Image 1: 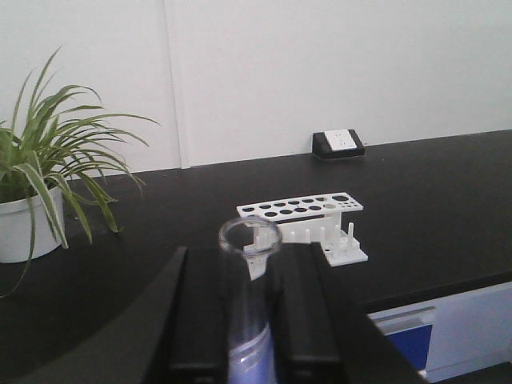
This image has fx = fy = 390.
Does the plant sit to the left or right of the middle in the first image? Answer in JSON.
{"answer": "left"}
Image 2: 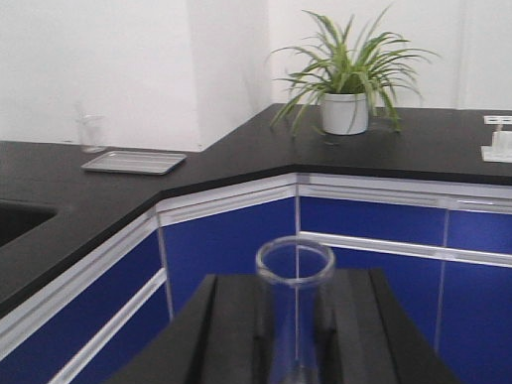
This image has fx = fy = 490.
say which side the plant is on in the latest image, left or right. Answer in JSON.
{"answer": "right"}
